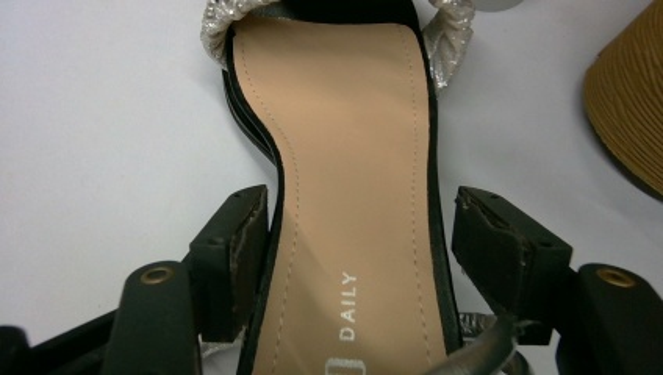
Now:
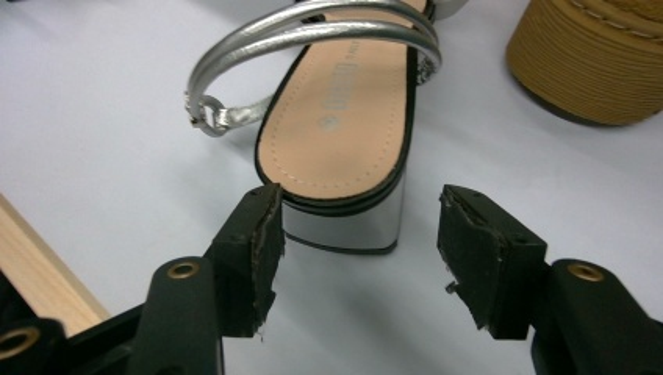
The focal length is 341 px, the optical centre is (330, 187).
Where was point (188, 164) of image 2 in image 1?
[143, 213]
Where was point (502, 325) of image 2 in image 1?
on the gripper
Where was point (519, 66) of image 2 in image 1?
[603, 114]
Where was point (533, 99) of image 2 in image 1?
[610, 157]
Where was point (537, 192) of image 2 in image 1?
hidden
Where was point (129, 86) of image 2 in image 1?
[75, 85]
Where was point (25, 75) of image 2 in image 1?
out of view
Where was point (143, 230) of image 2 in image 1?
[83, 302]
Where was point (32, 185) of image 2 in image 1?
out of view
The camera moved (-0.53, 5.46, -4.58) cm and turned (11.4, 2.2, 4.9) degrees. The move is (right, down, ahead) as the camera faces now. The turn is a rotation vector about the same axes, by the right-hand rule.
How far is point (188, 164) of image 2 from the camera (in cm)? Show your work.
Match in image 1: (143, 213)
Lens distortion: small
Corrected for the turn = (143, 213) rotated by (-11.4, -2.2, -4.9) degrees = (123, 302)
Parallax in y = 302 - 164 = 138 px
Pixels from centre = 302 - 187 = 115 px
Depth = (focal length · move down - pixels from centre · move ahead) / parallax = (341 · 5.46 - 115 · (-4.58)) / 138 = (1861.86 - (-526.7)) / 138 = 2388.56 / 138 = 17.3 cm
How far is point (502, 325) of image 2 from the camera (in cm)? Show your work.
Match in image 1: it moves with the camera, so can't triangulate
Depth by eye ≈ 7.1 cm
